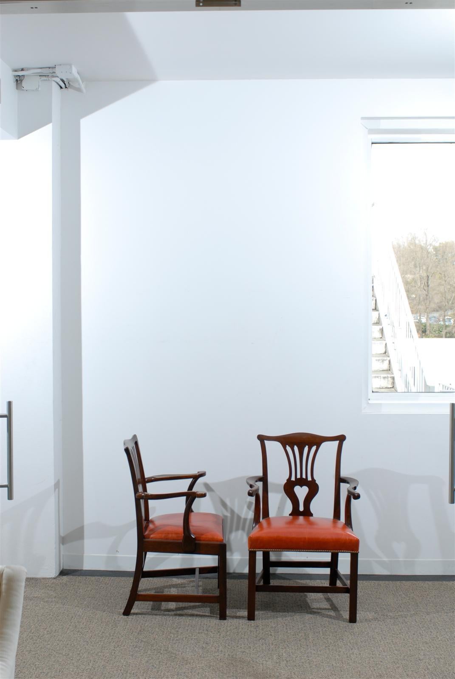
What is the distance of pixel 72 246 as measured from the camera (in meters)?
3.65

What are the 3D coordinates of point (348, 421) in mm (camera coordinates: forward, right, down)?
(3596, 789, 535)

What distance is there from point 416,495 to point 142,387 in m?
1.92

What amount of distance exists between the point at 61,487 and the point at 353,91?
3227 mm

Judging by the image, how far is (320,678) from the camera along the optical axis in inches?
95.2

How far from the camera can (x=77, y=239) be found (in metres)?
3.65

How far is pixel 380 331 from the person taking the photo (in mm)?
3787

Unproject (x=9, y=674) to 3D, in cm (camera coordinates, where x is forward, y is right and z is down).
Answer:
(170, -67, 104)

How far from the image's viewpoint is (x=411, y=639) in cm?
275

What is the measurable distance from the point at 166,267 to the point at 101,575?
2.03m

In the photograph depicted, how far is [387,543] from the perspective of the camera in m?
3.56

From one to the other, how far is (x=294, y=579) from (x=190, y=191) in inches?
101

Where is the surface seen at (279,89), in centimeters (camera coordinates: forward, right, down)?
(358, 34, -163)

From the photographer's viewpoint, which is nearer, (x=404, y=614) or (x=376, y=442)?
(x=404, y=614)

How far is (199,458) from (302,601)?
1048 millimetres

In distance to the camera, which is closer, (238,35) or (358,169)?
(238,35)

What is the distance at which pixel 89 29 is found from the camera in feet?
9.77

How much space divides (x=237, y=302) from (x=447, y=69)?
1.96 metres

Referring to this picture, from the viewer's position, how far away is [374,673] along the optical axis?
2.46 m

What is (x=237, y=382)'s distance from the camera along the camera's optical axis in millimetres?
3607
